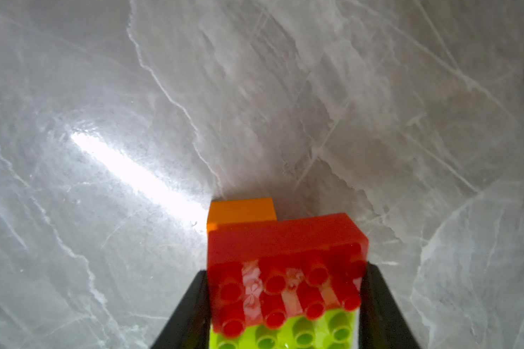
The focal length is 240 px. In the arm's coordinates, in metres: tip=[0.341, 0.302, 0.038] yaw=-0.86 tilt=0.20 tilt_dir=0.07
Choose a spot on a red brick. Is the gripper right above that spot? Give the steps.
Red brick: at (287, 243)
Spot straight below the gripper: (266, 284)
Gap right in the image ~ 0.009 m
Gap up in the image ~ 0.016 m
Image right, in the arm's axes = (cos(yaw), sin(yaw)) = (cos(-0.86), sin(-0.86)) = (0.652, -0.758)
Image up, in the arm's axes = (-sin(yaw), cos(yaw)) = (0.758, 0.652)
Move = gap right * image right + gap up * image up = 0.009 * (0.652, -0.758) + 0.016 * (0.758, 0.652) = (0.018, 0.004) m
Target = tip + move = (0.341, 0.302) + (0.018, 0.004) = (0.359, 0.306) m
Distance to move = sqrt(0.018**2 + 0.004**2) = 0.018 m
Lined up (within 0.02 m)? 0.018 < 0.02, so yes
